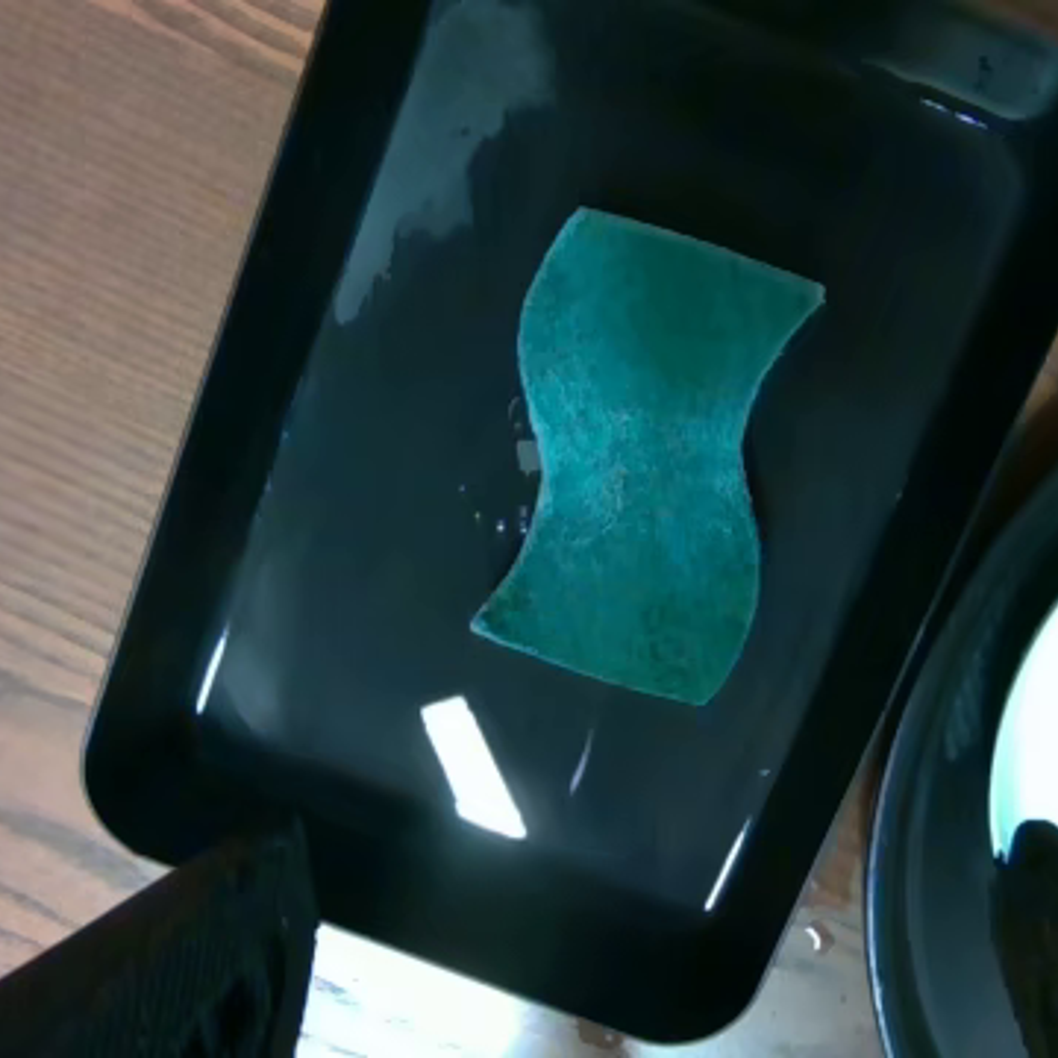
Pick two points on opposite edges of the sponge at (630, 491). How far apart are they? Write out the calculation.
True size ≈ 11.4 cm
Edge pixels: (591, 676), (685, 240)
Apparent size = √((685 − 591)² + (676 − 240)²) = 446 px
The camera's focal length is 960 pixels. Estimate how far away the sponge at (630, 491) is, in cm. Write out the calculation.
Depth = focal length × true size / apparent size = 960 × 11.4 / 446 = 24.5 cm
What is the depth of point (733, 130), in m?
0.261
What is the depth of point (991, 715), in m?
0.282
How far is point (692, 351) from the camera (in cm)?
24.0
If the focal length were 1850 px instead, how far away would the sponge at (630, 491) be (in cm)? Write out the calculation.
Depth = focal length × true size / apparent size = 1850 × 11.4 / 446 = 47.3 cm
